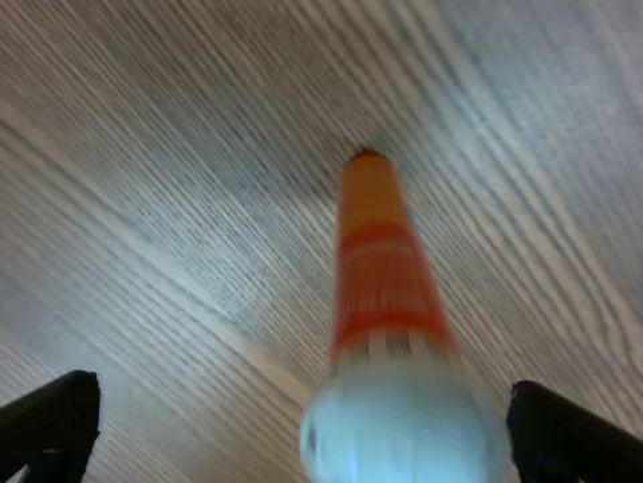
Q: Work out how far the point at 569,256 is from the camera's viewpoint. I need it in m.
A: 0.202 m
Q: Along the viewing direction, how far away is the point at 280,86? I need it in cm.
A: 17.7 cm
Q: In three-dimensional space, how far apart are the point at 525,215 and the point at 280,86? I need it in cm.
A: 11.9 cm
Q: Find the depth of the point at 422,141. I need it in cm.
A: 18.3 cm
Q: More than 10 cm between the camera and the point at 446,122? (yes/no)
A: Yes
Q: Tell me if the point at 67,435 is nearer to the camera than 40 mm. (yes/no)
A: No
